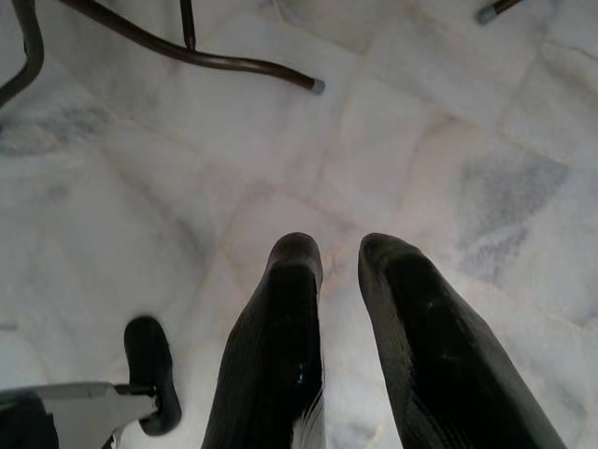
1. Length of the straight line joining the floor at [448, 141] and the spot at pixel [201, 193]?
451 millimetres
2. How much distance separates the camera from the spot at pixel [65, 298]?
660 millimetres
3. How far is the floor at [448, 141] from me, looking through this camera?
668 millimetres
4. The spot at pixel [150, 354]: more than 1000 millimetres from the lens or not? Return a boolean.
false
5. I'd like the distance from the camera to the spot at pixel [333, 154].
674 millimetres
6. What is the distance between the camera and the spot at pixel [358, 166]?
669 millimetres
7. depth from camera for the spot at pixel [21, 138]
707 millimetres
8. From this vantage point, how far off is the spot at pixel [387, 146]?
671 millimetres
